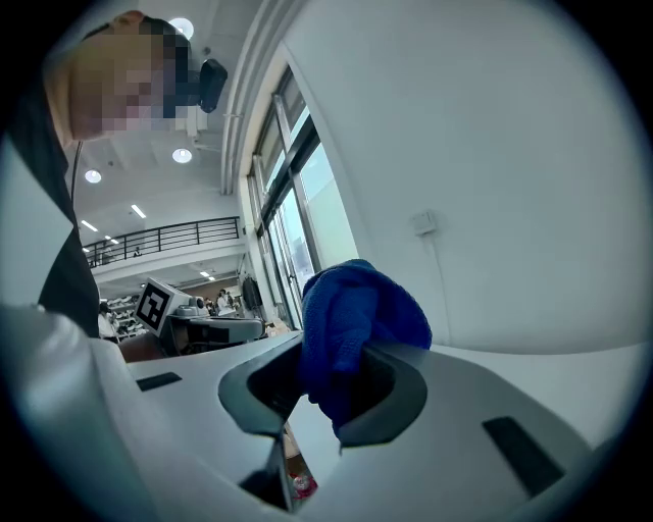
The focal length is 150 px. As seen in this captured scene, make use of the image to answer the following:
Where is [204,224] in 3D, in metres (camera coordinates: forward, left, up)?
(4.015, 3.831, 1.090)

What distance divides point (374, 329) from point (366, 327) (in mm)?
13

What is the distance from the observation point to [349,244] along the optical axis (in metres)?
1.379

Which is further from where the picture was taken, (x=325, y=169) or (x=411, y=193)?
(x=325, y=169)

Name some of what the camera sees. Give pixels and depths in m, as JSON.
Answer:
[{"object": "cloth", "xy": [352, 317], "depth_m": 0.084}]

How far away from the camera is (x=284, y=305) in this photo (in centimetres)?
315.9

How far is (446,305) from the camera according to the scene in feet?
1.666

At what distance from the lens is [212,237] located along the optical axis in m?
4.130

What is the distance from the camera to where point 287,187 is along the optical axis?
81.94 inches

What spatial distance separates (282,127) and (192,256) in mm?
4256

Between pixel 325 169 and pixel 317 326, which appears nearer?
pixel 317 326

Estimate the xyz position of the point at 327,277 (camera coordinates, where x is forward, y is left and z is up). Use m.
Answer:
(0.090, 0.000, -0.011)

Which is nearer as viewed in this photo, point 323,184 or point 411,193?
point 411,193

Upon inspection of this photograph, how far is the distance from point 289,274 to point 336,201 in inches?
58.47

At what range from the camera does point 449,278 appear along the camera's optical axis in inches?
19.31

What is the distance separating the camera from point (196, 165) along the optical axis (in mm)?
3342

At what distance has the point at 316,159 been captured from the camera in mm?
1531

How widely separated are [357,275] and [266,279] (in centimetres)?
417.5
